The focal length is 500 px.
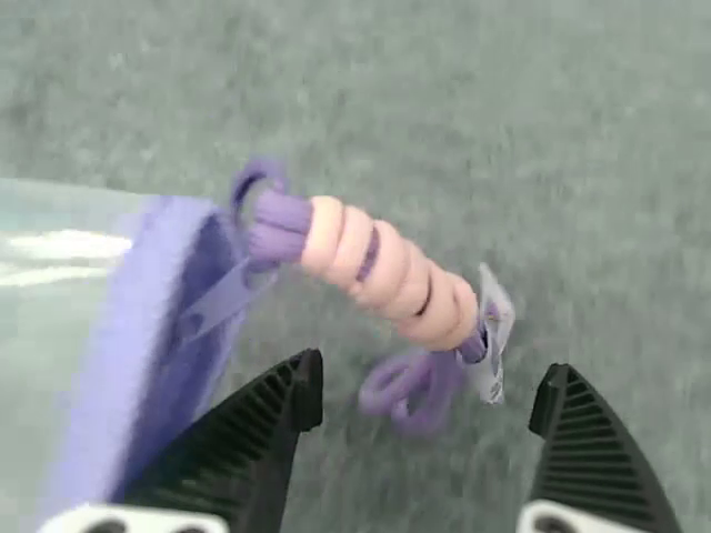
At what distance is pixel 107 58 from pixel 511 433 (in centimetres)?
21.7

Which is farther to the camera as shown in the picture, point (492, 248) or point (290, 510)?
point (492, 248)

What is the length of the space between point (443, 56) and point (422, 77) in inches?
0.78

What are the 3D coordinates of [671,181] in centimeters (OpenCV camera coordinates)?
(14.6, -4.1, 24.1)

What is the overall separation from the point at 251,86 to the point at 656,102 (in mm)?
207

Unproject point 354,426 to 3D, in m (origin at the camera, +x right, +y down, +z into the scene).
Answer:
(-0.004, 0.053, 0.167)

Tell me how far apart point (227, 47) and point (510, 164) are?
0.449 ft

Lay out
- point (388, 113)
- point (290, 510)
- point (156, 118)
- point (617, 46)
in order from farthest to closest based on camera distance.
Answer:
point (617, 46)
point (388, 113)
point (156, 118)
point (290, 510)

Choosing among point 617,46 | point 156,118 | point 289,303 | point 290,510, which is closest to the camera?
point 290,510

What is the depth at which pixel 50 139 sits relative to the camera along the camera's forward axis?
0.188m

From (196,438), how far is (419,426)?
0.095m

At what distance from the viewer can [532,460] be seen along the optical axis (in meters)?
0.173

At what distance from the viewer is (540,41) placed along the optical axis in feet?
0.875

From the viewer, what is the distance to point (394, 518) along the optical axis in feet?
0.518

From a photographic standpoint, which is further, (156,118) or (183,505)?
(156,118)

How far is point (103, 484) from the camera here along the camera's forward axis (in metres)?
0.077

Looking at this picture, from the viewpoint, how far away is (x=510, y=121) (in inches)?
9.36

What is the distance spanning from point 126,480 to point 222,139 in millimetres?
152

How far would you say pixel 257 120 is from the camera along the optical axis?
0.210m

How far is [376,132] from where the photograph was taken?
0.719 ft

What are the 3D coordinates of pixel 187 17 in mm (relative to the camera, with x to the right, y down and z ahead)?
(-81, -113, 227)

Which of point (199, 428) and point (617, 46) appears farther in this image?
point (617, 46)

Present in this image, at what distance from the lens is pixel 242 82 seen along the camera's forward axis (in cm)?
21.7
